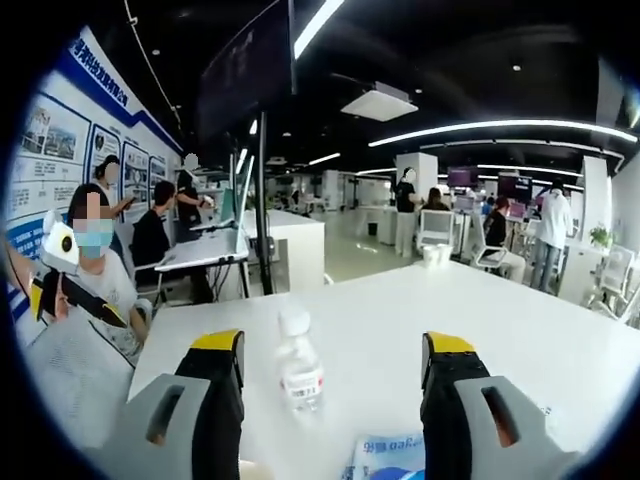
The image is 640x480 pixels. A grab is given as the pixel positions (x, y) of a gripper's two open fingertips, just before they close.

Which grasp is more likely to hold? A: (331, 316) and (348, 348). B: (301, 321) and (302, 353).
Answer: B

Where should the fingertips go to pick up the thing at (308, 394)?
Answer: [[274, 332], [314, 342]]

